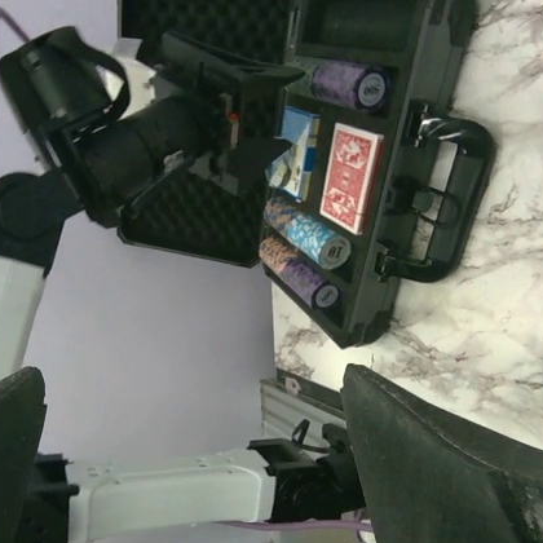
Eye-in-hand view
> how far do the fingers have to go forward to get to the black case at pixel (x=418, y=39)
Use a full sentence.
In the pointing direction, the distance still to close between the jaws and the black case at pixel (x=418, y=39) is 32.6 cm.
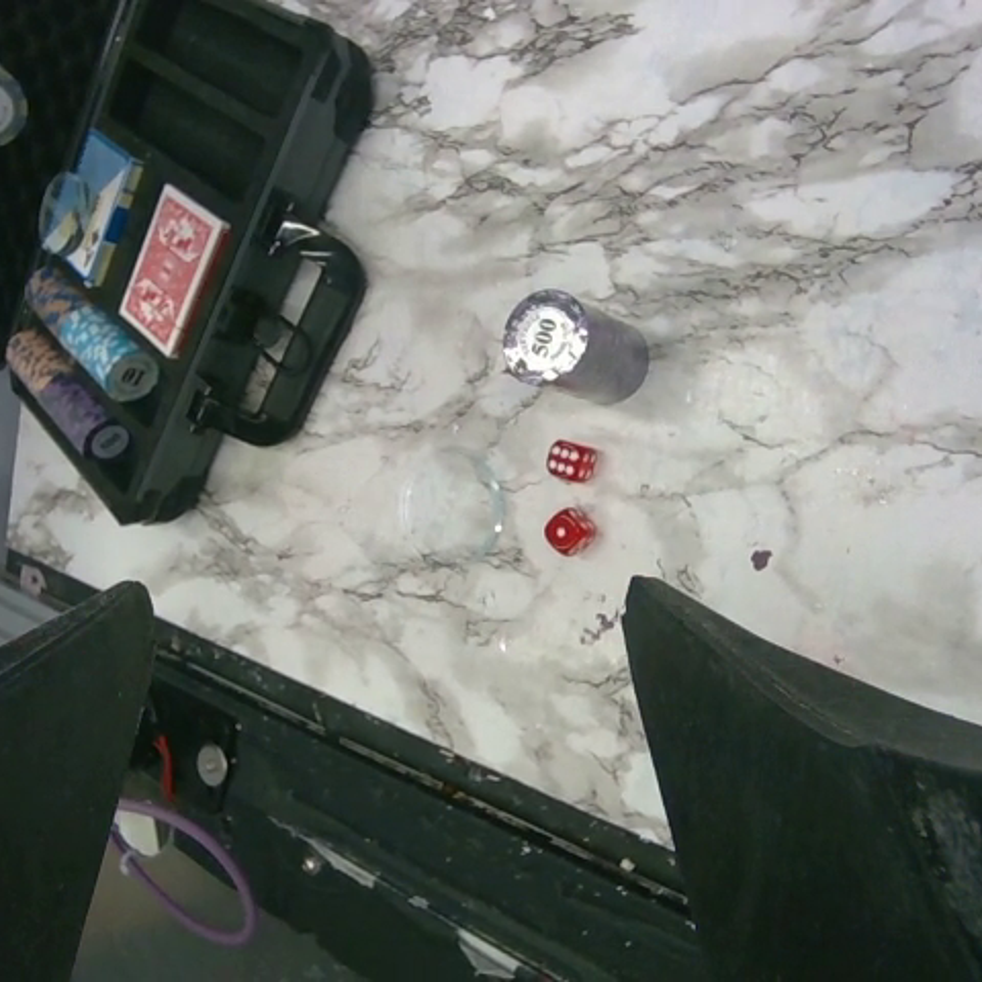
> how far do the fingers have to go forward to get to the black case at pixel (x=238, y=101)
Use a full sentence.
In the pointing direction, the distance still to close between the jaws and the black case at pixel (x=238, y=101) is 40.3 cm.
